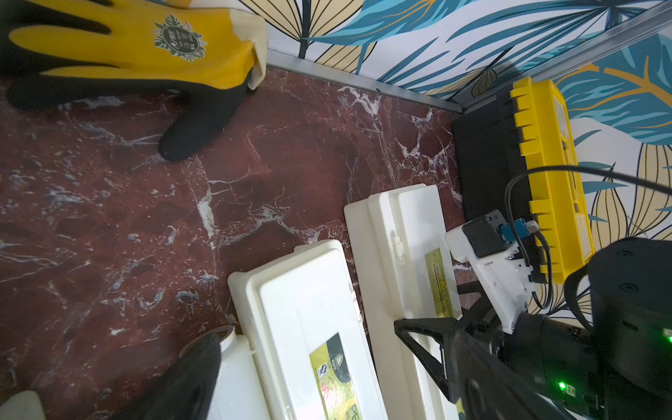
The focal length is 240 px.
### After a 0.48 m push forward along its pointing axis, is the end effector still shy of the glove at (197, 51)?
No.

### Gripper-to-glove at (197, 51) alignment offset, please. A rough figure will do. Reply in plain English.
Roughly 0.13 m to the left and 0.11 m up.

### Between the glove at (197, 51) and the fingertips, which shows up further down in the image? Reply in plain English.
In the image, the fingertips appear further down.

